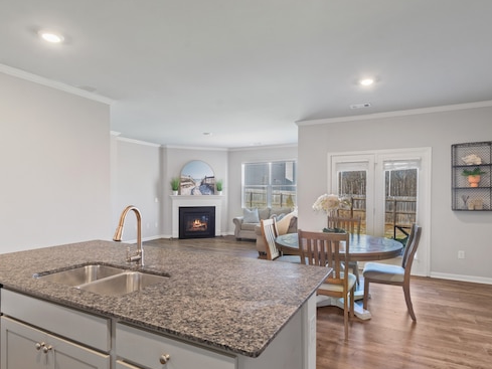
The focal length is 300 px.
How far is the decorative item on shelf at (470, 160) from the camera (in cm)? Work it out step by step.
Endpoints: (461, 159), (481, 158)
Real span: about 28.2 cm
Apparent span = sqrt((481 - 461)^2 + (159 - 158)^2) = 20 px
Depth = focal length * real span / apparent span = 300 * 28.2 / 20 = 423.0 cm
